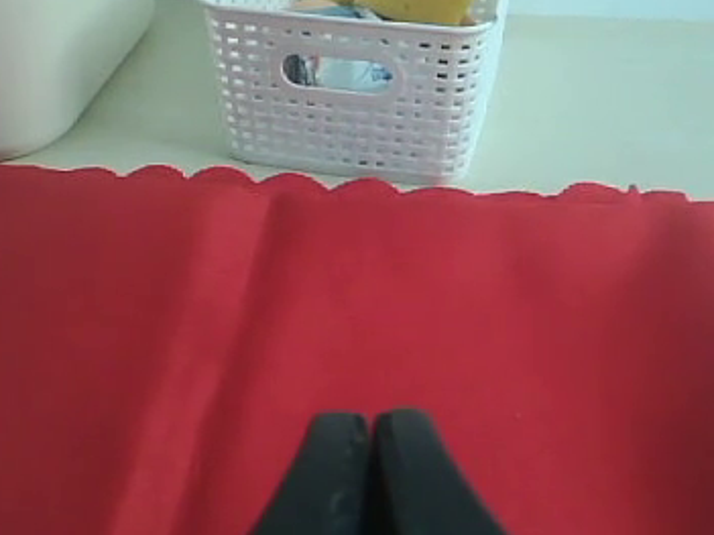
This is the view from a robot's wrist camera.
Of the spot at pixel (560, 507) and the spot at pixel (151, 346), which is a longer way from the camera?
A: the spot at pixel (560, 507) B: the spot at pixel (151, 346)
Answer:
B: the spot at pixel (151, 346)
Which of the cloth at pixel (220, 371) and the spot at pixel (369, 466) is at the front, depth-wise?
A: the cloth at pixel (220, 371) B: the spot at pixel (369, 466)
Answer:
B: the spot at pixel (369, 466)
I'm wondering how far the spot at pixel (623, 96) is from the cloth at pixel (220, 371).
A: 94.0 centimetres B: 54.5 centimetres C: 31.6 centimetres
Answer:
C: 31.6 centimetres
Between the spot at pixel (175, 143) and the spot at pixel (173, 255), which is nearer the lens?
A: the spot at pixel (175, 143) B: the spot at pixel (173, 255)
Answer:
B: the spot at pixel (173, 255)
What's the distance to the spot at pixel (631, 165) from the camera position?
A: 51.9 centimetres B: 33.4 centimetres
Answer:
A: 51.9 centimetres
